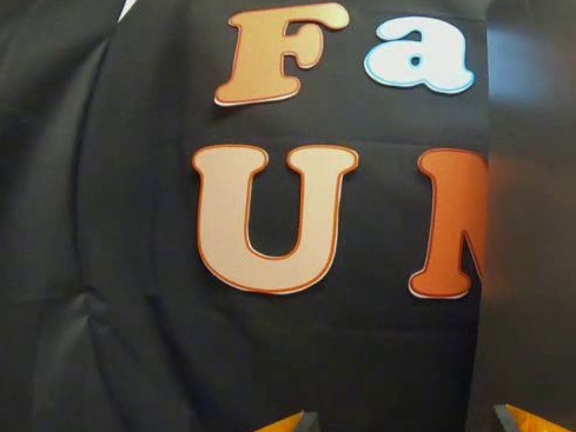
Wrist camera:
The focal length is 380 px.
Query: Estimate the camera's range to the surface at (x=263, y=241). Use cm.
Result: It's roughly 70 cm from the lens.
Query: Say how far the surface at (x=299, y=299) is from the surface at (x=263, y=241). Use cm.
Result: I'd say 14 cm.
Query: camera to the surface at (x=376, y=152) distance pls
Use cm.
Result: 67 cm or so.
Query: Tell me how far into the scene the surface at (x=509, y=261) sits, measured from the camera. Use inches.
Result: About 16 in from the camera.
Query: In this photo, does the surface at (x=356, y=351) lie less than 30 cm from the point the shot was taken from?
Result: nope
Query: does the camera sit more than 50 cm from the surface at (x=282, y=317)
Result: yep
